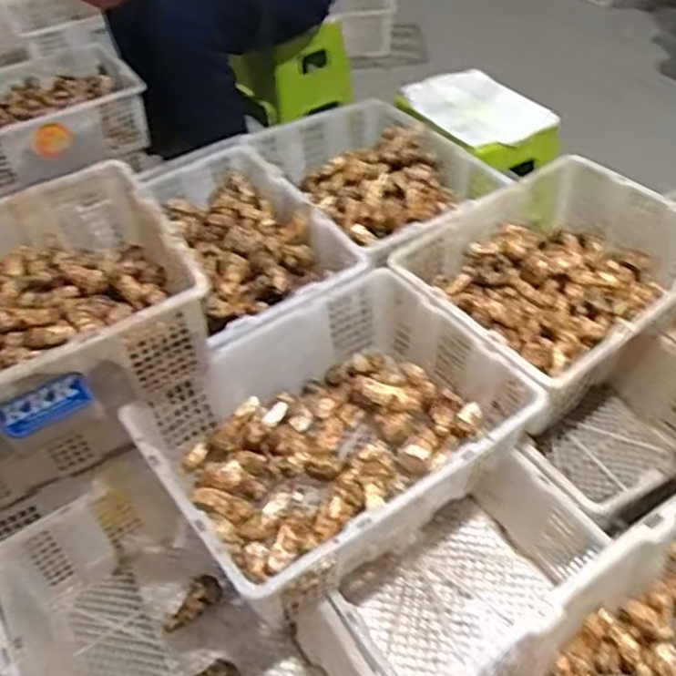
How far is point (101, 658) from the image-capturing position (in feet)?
3.43

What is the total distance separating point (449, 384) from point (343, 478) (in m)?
0.25

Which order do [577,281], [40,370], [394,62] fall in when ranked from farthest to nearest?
[394,62], [577,281], [40,370]

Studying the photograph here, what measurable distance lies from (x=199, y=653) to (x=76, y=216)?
29.07 inches

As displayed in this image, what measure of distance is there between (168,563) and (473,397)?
577 millimetres

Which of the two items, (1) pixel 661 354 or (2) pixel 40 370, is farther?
(1) pixel 661 354

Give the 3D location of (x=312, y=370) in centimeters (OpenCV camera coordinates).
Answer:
(-4.4, 5.5, 116.8)

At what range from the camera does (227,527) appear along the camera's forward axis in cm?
96.4

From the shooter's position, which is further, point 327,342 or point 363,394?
point 327,342

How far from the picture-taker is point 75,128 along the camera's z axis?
1738 mm

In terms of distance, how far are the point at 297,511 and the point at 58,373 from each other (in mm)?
369

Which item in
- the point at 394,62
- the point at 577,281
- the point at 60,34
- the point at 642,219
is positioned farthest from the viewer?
the point at 394,62

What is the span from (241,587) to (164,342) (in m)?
0.33

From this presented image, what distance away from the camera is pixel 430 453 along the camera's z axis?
1035 mm

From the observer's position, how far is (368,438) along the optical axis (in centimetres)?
109.0

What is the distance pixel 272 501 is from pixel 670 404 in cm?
75.2

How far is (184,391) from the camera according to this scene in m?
1.01

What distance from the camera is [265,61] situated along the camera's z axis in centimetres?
216.8

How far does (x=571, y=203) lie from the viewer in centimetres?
136.2

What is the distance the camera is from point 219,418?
1088 mm

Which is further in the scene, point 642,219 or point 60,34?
point 60,34

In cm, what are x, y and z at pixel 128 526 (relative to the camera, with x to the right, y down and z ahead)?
(-34.3, 30.8, 113.3)

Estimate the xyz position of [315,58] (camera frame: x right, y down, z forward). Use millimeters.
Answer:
(-68, -854, 2113)
